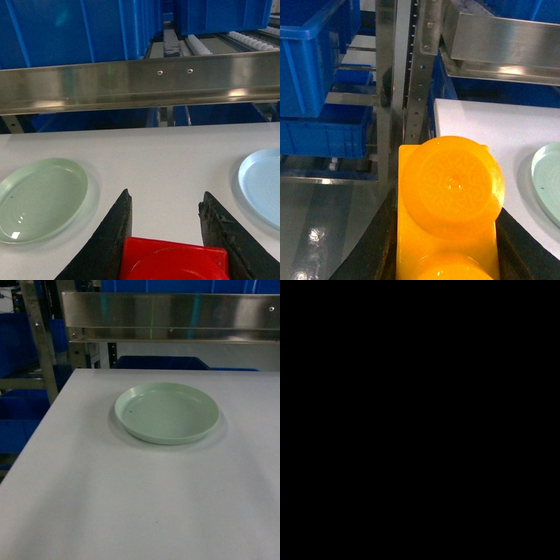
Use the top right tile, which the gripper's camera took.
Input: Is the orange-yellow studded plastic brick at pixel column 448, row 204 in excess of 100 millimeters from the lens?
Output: No.
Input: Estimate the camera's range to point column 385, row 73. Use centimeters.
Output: 55 centimeters.
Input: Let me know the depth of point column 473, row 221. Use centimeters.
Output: 6 centimeters.
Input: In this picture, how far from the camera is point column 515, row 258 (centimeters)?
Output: 6 centimeters.
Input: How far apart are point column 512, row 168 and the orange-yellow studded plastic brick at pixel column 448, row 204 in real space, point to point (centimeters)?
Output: 36 centimeters.
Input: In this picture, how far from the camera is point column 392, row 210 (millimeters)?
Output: 76 millimeters.
